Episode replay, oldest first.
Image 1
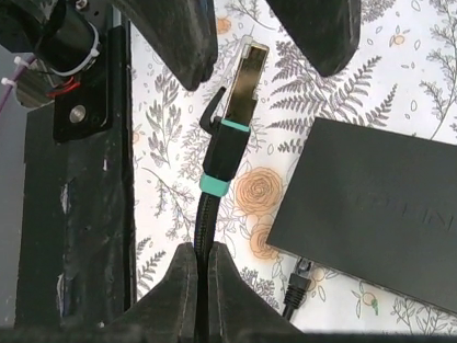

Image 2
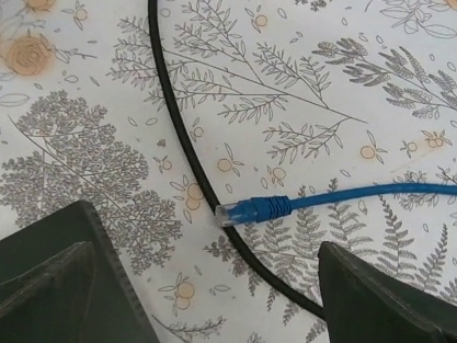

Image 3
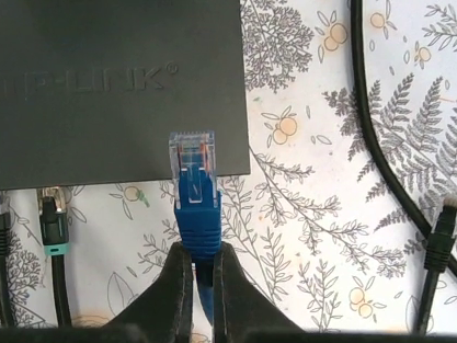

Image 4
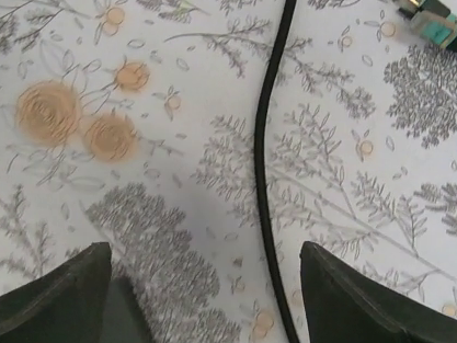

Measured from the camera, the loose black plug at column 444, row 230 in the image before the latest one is 9.3 inches away.
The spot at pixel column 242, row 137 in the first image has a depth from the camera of 4.7 inches.
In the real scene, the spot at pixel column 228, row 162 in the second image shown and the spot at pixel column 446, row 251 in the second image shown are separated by 5.6 inches, point to point.
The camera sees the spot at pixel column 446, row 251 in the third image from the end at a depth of 10.2 inches.
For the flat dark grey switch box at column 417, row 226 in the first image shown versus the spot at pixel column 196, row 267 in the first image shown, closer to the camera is the spot at pixel column 196, row 267 in the first image shown.
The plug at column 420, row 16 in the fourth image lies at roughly 9.7 inches from the camera.
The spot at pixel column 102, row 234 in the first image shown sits 15.0 inches from the camera.
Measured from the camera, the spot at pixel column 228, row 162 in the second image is 10.5 inches away.
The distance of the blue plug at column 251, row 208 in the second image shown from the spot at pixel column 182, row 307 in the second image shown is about 2.9 inches.
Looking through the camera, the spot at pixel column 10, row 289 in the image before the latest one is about 8.7 inches away.
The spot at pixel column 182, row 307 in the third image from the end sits 10.0 inches from the camera.
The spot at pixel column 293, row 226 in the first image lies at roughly 11.5 inches from the camera.
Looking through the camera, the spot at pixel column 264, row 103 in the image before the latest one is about 9.5 inches away.
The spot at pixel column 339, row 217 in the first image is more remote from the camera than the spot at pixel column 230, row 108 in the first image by 6.5 inches.
